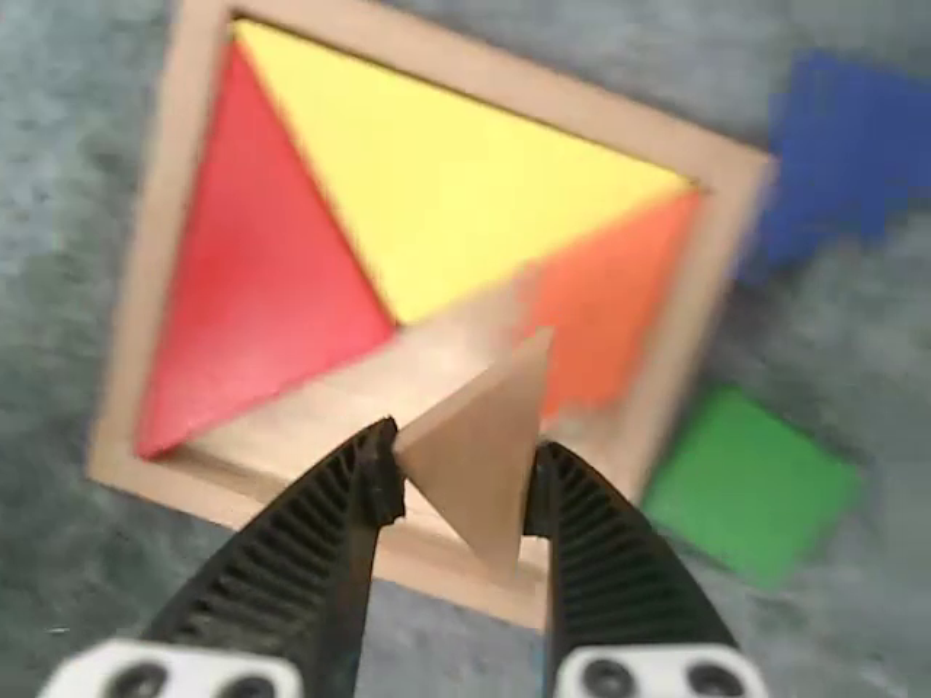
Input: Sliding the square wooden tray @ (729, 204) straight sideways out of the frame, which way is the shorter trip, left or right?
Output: right
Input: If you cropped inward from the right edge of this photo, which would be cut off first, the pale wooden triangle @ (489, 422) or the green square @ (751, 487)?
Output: the green square
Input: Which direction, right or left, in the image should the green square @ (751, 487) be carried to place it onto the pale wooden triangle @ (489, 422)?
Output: left
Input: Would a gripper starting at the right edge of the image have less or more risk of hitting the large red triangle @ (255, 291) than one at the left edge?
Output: less
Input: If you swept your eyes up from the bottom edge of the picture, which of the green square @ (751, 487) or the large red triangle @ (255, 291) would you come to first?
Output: the green square
